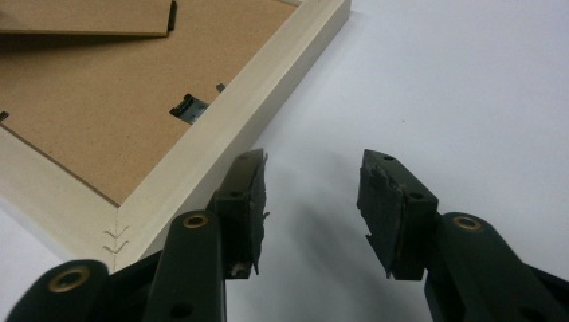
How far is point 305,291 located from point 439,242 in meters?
0.067

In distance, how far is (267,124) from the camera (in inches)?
6.19

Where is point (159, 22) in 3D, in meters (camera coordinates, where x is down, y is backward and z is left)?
(-0.086, -0.177, 0.076)

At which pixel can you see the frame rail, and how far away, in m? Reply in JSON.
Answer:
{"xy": [269, 87], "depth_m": 0.146}

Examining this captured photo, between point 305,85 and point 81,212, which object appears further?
point 305,85

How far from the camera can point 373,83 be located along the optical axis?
0.168 metres

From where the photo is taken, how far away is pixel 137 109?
14.7 cm

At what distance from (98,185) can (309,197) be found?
9.0 centimetres

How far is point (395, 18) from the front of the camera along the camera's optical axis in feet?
0.640

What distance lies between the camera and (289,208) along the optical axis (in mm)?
135

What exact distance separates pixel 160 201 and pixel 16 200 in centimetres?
6.7

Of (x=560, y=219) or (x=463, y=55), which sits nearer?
(x=560, y=219)

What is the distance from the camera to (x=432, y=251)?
0.070 m

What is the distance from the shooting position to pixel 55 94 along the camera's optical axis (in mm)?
160

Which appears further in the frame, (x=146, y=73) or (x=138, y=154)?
(x=146, y=73)

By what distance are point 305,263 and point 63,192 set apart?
9.9cm

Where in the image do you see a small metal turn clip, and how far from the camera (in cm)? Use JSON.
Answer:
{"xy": [188, 108], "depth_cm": 14.3}

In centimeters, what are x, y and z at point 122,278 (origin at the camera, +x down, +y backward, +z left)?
(2.4, -6.1, 3.4)

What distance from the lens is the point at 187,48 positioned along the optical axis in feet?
0.563
